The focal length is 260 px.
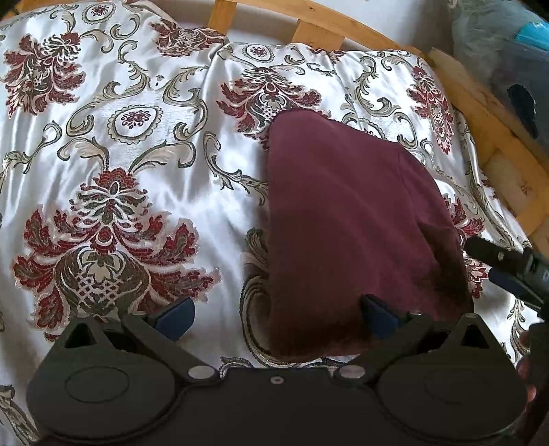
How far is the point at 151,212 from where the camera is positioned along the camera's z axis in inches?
7.87

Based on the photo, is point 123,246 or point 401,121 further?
point 401,121

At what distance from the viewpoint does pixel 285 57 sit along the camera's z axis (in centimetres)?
41.1

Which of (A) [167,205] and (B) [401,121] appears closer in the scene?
(A) [167,205]

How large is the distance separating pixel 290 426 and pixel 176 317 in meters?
0.090

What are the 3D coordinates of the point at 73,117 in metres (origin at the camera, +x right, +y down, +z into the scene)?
(-0.250, -0.146, 0.213)

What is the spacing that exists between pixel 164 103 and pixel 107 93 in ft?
0.296

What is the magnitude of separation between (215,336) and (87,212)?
0.490ft

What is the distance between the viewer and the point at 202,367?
6.1 cm

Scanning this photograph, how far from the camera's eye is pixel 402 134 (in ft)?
1.207

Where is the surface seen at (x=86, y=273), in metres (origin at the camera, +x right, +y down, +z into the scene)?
(-0.136, 0.026, 0.143)

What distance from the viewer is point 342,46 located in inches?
19.18

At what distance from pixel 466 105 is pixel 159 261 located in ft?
2.219

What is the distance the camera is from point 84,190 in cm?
18.1

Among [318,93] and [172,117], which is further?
[318,93]

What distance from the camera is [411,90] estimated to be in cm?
38.2

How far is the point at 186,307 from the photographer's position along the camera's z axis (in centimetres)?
12.5

